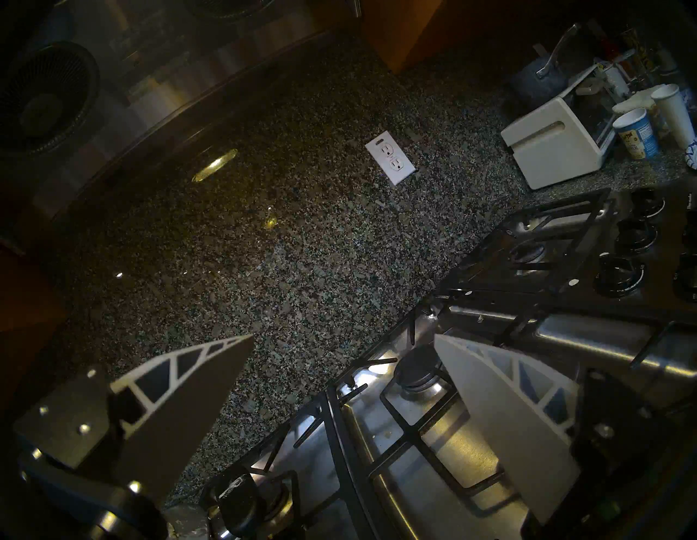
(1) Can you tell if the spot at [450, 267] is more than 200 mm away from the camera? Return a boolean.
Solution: true
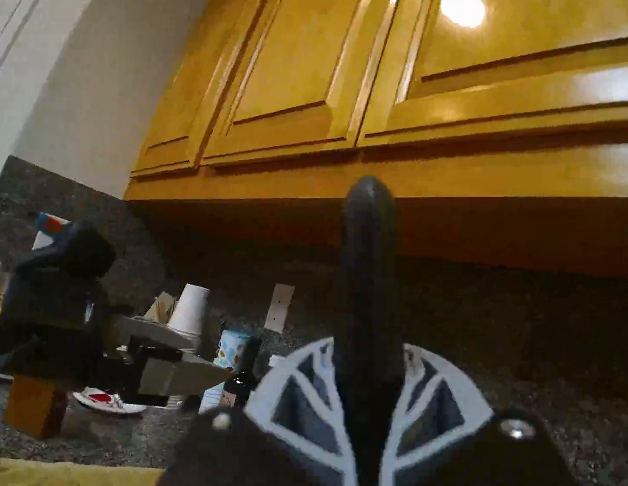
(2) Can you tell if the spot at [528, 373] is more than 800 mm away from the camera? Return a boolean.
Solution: false
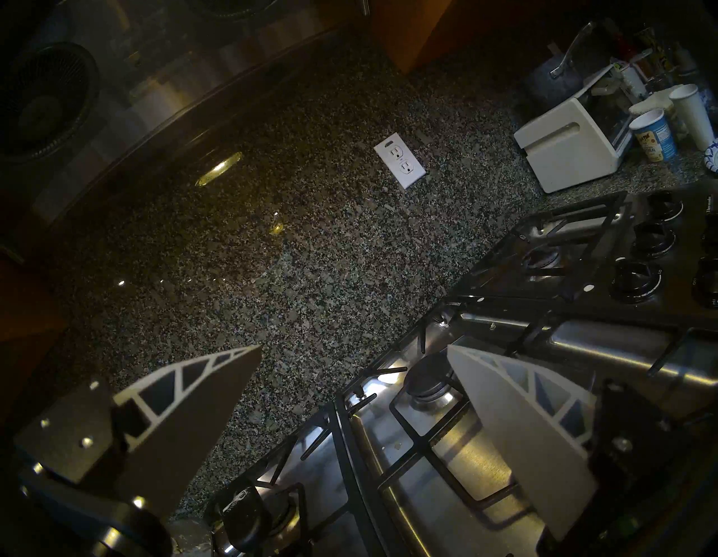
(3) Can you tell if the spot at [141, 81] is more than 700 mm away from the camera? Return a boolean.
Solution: false
